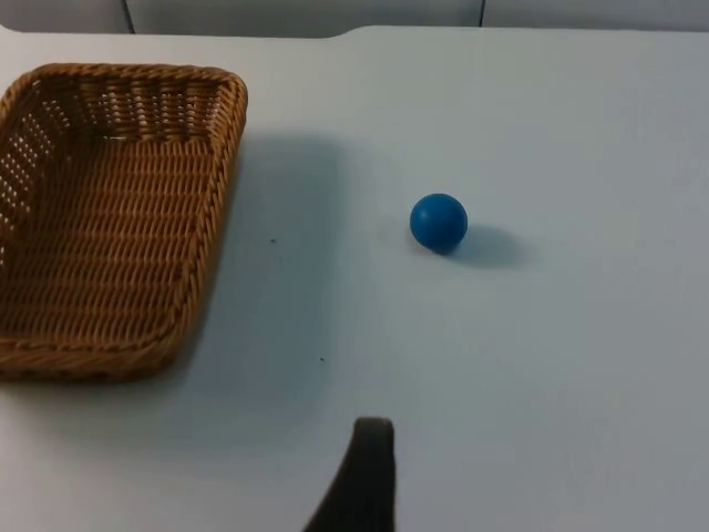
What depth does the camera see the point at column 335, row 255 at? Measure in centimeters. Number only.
52.8

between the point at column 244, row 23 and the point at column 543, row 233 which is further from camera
point at column 244, row 23

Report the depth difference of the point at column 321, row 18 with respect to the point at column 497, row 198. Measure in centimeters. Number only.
21.7

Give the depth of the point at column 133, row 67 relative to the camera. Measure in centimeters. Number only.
57.5

